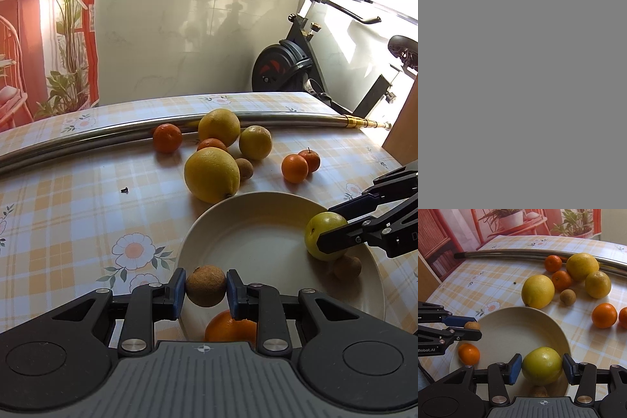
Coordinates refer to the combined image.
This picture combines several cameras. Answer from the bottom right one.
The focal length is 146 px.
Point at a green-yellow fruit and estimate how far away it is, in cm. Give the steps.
Pixel: (542, 365)
Edge pixels: (525, 377), (560, 356)
Size in the image = √((560 − 525)² + (377 − 356)²) = 41 px
True size ≈ 3.9 cm
Distance = focal length × true size / size in the image = 146 × 3.9 / 41 = 13.9 cm
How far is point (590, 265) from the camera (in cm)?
23.6
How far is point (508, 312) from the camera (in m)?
0.239
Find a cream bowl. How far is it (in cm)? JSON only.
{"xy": [514, 321], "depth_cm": 24.0}
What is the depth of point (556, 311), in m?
0.247
